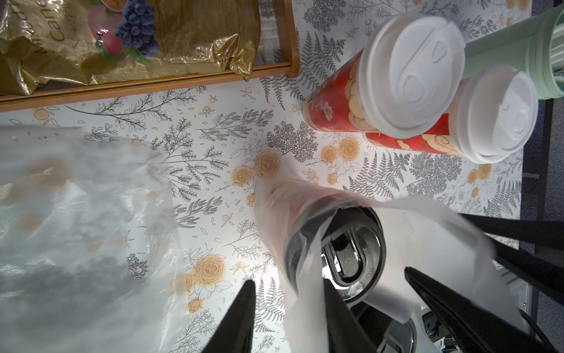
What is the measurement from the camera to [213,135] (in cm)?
27.9

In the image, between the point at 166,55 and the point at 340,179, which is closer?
the point at 166,55

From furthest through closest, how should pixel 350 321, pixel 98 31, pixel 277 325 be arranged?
pixel 277 325
pixel 98 31
pixel 350 321

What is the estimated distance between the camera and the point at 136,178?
258 millimetres

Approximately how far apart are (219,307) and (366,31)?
1.575 ft

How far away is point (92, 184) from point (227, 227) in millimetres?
174

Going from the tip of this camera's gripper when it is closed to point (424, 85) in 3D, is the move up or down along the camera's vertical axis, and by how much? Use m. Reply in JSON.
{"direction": "up", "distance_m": 0.115}

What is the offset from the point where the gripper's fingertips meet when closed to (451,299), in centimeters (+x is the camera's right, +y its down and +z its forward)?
(9.6, 1.6, 1.9)

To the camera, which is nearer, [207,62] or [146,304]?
[207,62]

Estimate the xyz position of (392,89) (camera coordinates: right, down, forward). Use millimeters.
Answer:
(78, -58, 143)

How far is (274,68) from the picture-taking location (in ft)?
0.864

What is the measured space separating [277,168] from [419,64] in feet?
0.688

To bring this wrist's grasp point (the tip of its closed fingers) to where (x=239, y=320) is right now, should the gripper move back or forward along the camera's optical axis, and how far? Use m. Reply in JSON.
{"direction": "back", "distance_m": 0.027}

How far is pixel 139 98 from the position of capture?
0.248 meters

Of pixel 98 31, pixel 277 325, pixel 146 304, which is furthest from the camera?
pixel 277 325

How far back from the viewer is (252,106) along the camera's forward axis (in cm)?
28.9

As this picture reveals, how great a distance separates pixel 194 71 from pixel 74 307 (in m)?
0.321

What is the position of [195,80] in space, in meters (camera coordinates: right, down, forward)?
(-0.107, -0.107, 0.238)

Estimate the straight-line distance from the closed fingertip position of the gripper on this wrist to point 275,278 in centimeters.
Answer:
26.4

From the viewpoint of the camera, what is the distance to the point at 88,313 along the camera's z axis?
0.858ft

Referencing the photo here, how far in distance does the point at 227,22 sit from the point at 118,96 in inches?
5.91

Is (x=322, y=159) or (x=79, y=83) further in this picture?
(x=322, y=159)

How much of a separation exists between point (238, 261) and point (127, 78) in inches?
10.39

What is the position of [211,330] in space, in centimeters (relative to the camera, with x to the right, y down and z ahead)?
(-11.6, 23.0, 31.3)

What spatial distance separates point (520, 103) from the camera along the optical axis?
0.183m

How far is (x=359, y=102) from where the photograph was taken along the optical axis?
0.533 ft

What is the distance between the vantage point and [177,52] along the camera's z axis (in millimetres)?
208
